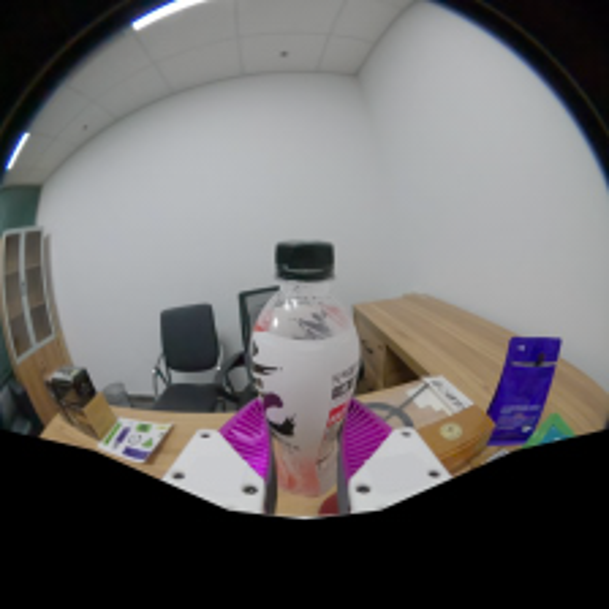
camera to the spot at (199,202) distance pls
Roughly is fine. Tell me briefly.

Maybe 1.36 m.

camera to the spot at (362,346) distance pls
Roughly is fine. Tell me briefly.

Close to 1.13 m.

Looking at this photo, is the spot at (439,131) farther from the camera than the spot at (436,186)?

No.

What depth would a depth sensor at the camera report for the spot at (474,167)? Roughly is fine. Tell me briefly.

It's 0.65 m away.

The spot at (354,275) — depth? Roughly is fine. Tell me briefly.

About 1.58 m.

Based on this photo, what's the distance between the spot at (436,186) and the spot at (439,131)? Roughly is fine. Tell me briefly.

Estimated: 0.30 m.

